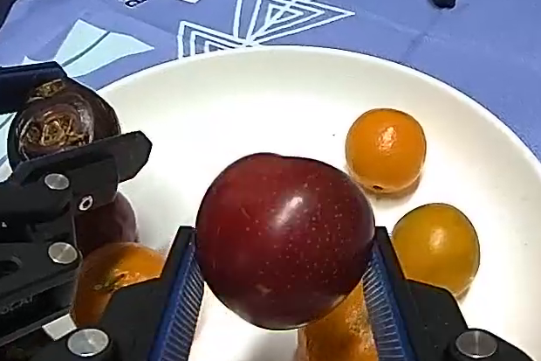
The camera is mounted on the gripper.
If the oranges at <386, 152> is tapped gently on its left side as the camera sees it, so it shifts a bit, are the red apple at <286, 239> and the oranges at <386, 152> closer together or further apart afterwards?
further apart
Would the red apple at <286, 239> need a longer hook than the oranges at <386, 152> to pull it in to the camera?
no
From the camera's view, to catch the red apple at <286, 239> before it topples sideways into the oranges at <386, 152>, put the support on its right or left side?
right
